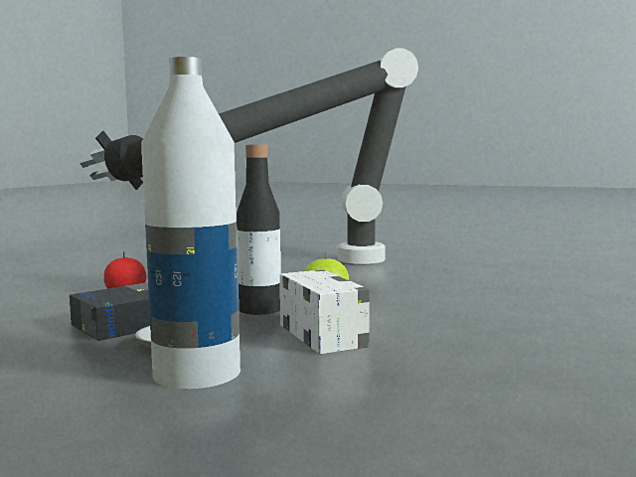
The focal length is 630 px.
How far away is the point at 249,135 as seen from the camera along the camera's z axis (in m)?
1.073

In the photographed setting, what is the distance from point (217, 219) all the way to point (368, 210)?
64.5 centimetres

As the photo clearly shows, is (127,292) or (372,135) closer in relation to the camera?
(127,292)

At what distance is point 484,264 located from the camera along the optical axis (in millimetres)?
1207

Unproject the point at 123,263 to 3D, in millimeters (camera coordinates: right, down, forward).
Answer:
(-297, 39, 956)

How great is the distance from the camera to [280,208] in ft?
7.804

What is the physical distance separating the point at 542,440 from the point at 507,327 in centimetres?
31.4

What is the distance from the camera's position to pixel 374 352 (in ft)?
2.292

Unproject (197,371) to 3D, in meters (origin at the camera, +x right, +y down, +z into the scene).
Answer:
(-0.115, 0.126, 0.595)

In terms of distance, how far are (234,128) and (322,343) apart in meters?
0.487

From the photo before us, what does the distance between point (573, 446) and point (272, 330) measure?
401 millimetres

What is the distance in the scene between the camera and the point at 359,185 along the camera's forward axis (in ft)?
3.927

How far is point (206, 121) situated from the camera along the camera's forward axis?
579mm

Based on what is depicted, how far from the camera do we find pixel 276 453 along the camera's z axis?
18.46 inches

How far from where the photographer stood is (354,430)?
1.659ft

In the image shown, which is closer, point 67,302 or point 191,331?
point 191,331

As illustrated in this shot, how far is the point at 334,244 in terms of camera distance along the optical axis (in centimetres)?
147.0

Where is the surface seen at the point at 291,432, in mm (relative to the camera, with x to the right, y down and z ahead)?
(-21, 156, 503)

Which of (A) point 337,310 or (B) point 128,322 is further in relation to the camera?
(B) point 128,322

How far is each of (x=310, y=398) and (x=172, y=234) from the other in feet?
0.646

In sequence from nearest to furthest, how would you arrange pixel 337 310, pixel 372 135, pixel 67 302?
1. pixel 337 310
2. pixel 67 302
3. pixel 372 135

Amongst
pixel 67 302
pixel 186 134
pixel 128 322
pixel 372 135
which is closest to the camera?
pixel 186 134

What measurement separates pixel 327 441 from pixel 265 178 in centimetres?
44.5
